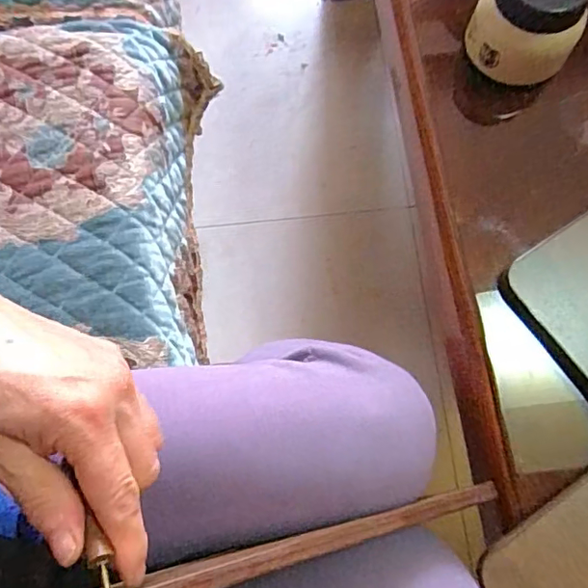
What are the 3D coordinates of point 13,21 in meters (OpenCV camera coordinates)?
(-0.310, -0.298, 0.599)

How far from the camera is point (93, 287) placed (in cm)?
48.4

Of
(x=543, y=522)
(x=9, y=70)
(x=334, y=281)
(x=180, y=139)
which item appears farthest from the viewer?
(x=334, y=281)

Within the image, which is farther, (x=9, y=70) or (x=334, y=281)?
(x=334, y=281)

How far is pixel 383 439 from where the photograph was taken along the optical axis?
34.1 centimetres

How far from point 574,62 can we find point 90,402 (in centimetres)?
51.6

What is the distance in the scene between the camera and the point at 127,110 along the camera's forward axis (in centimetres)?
54.9

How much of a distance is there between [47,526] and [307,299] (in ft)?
2.290

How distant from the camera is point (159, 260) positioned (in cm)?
51.7

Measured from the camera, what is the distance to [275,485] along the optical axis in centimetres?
32.9

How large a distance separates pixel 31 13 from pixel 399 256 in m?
0.610

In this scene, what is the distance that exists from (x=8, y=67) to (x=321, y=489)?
529 millimetres

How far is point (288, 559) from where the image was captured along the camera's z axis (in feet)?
0.815

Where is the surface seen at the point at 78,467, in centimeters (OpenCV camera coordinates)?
(-9.1, 7.3, 21.9)

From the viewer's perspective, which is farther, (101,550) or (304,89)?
(304,89)

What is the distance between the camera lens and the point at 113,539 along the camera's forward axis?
220 mm

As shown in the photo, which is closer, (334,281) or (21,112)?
(21,112)

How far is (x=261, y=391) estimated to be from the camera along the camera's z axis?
35.8 centimetres

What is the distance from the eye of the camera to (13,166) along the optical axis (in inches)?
20.64

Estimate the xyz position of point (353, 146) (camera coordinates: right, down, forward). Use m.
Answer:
(0.106, -0.264, 0.980)

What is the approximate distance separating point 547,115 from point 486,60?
94 millimetres

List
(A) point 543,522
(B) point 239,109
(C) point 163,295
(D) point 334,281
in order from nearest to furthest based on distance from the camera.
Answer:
(A) point 543,522, (C) point 163,295, (D) point 334,281, (B) point 239,109

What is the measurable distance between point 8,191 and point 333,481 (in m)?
0.412
